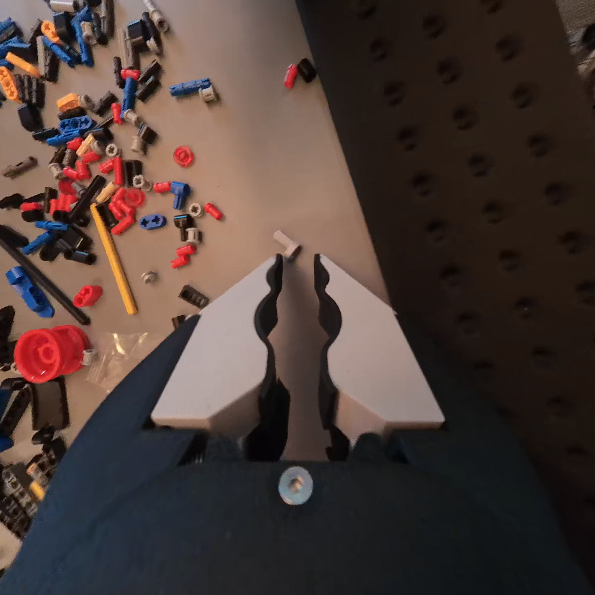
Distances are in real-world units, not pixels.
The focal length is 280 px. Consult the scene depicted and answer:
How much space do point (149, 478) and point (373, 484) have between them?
0.135 feet

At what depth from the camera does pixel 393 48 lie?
0.405 ft

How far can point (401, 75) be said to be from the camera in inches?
4.86

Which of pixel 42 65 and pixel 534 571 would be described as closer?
pixel 534 571

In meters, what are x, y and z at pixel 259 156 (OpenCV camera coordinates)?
(-0.021, -0.079, 0.156)

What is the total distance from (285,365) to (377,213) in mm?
94

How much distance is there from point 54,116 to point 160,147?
78mm

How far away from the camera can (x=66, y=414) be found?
0.185 metres

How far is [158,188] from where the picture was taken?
0.533 feet

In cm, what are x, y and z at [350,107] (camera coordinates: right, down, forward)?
(2.6, -9.0, 13.1)

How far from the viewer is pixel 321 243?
0.503 feet

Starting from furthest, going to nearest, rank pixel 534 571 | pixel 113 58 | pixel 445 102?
pixel 113 58 → pixel 445 102 → pixel 534 571

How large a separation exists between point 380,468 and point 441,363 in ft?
0.122

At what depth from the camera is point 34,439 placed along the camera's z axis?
178 millimetres

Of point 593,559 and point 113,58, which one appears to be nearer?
point 593,559

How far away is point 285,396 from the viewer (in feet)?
0.528

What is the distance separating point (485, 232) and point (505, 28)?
0.086 metres

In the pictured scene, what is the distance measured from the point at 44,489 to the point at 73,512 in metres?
0.202

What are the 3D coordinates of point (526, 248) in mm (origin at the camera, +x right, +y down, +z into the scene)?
(97, -21, 119)

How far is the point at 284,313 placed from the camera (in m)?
0.159

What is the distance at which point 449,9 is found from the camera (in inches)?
4.66

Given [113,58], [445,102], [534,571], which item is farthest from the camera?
[113,58]
